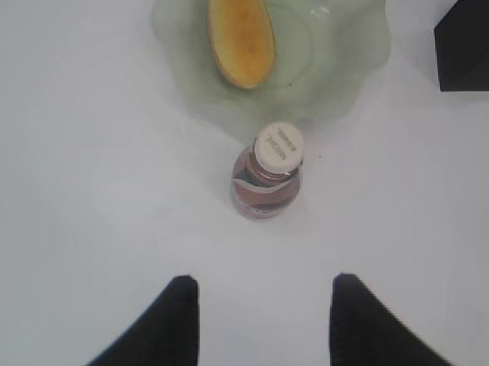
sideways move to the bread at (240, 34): left by 18 millimeters
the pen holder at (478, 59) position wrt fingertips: right by 191 millimeters, up by 12 millimeters, forward by 354 millimeters
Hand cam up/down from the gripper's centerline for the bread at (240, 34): up
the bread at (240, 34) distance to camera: 441 millimeters
